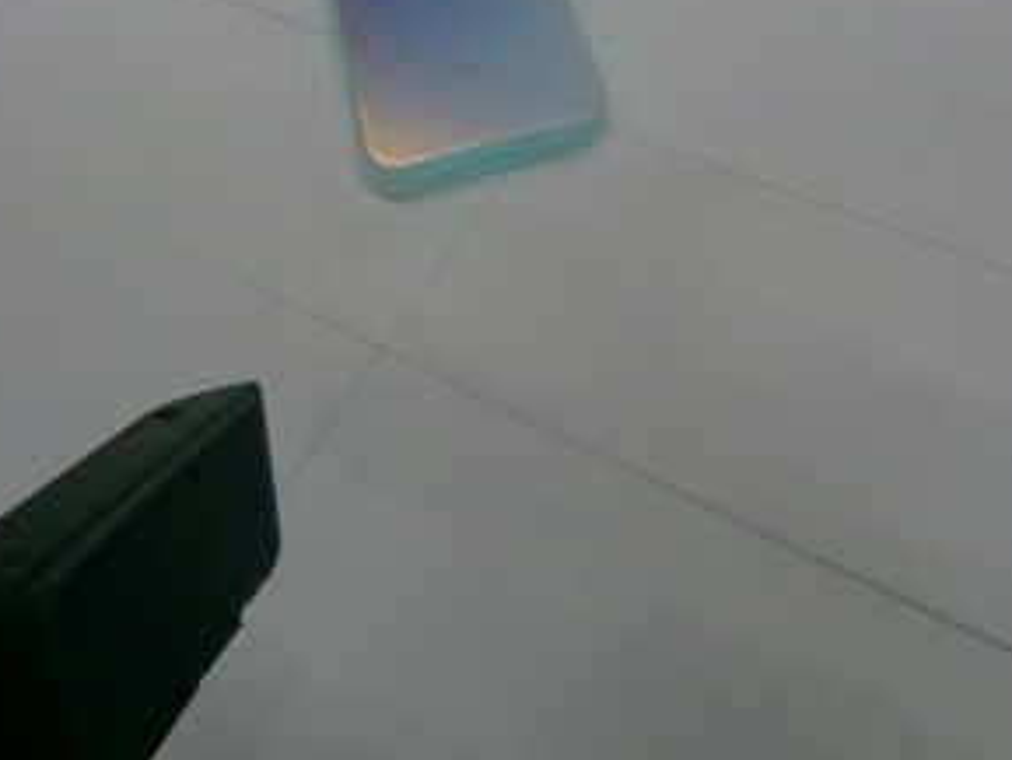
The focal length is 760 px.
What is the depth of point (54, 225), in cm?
23.2
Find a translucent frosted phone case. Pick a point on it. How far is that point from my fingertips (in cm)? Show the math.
Where the fingertips would meet: pixel (636, 415), depth: about 11.2 cm
Translucent frosted phone case: pixel (477, 85), depth: about 23.0 cm
Ahead = object depth - fingertip depth = 23.0 - 11.2 = 11.8 cm
Right of the fingertips: about -3.9 cm
Down from the fingertips: about -9.3 cm
Straight-line distance = sqrt(ahead^2 + right^2 + down^2) = sqrt(11.8^2 + (-3.9)^2 + (-9.3)^2) = 15.5 cm
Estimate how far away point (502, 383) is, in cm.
19.6
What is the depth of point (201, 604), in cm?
7.6
